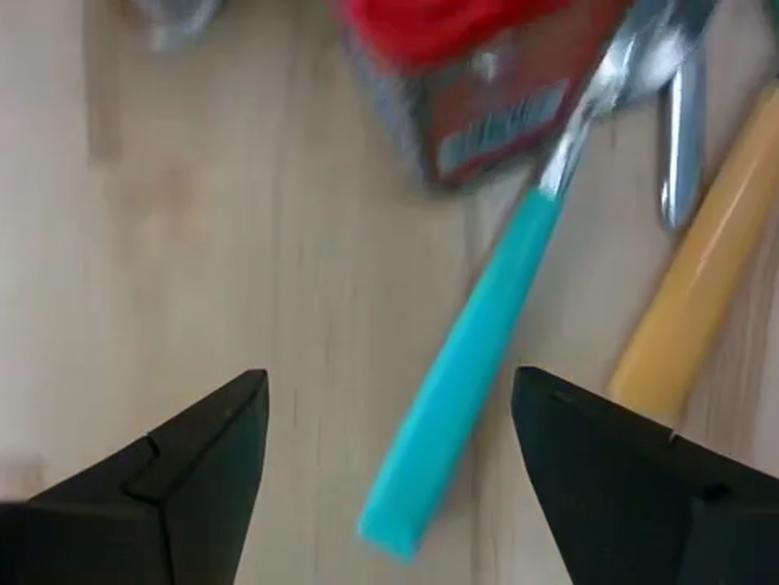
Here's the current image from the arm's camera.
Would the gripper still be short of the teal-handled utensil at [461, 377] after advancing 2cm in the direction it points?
yes
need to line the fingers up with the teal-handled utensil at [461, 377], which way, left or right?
Hmm, right.
